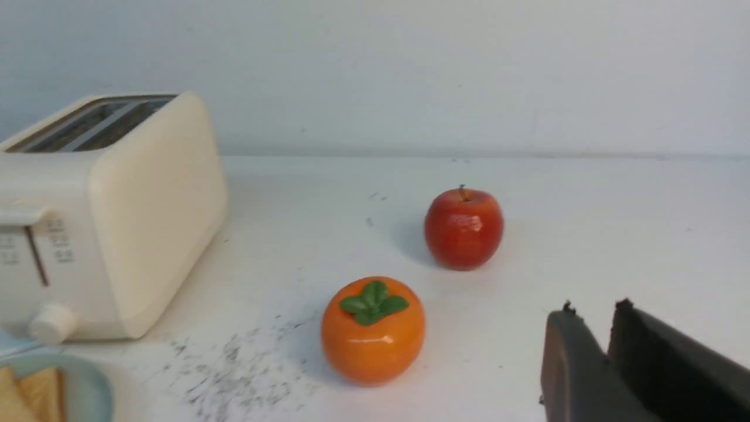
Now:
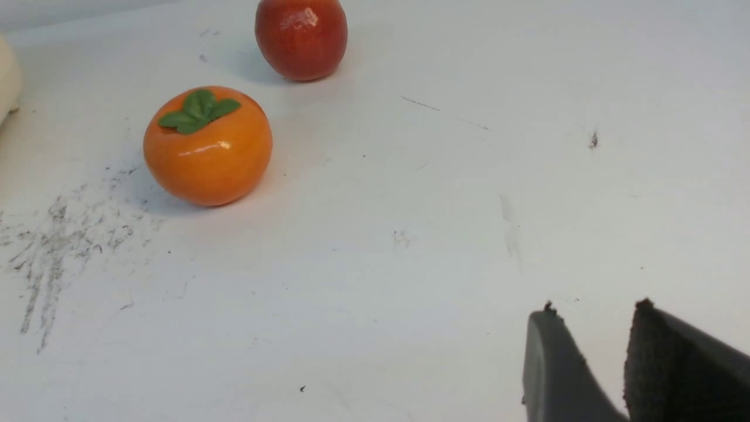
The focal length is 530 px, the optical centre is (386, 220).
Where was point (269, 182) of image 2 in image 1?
[413, 372]
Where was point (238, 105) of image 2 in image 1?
[406, 305]
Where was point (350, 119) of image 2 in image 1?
[494, 322]
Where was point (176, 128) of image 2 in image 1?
[354, 314]
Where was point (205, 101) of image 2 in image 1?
[380, 292]
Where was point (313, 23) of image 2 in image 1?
[476, 229]
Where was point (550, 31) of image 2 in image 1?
[703, 271]
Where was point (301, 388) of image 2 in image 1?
out of view
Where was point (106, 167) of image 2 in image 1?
[276, 316]
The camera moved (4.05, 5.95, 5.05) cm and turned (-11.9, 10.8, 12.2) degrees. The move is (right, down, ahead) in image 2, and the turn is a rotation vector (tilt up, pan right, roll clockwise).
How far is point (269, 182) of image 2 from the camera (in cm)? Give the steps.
Match in image 1: (413, 372)
Lens distortion: small
Corrected for the turn = (413, 372) rotated by (11.9, -10.8, -12.2) degrees = (333, 261)
Parallax in y = 261 - 182 = 79 px
Pixels from centre = 261 - 220 = 41 px
Depth = (focal length * move down - pixels from centre * move ahead) / parallax = (530 * 5.95 - 41 * 5.05) / 79 = (3153.5 - 207.05) / 79 = 2946.45 / 79 = 37.3 cm
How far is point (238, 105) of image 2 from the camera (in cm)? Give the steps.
Match in image 1: (406, 305)
Lens distortion: small
Corrected for the turn = (406, 305) rotated by (11.9, -10.8, -12.2) degrees = (312, 199)
Parallax in y = 199 - 105 = 94 px
Pixels from centre = 199 - 220 = -21 px
Depth = (focal length * move down - pixels from centre * move ahead) / parallax = (530 * 5.95 - (-21) * 5.05) / 94 = (3153.5 - (-106.05)) / 94 = 3259.55 / 94 = 34.7 cm
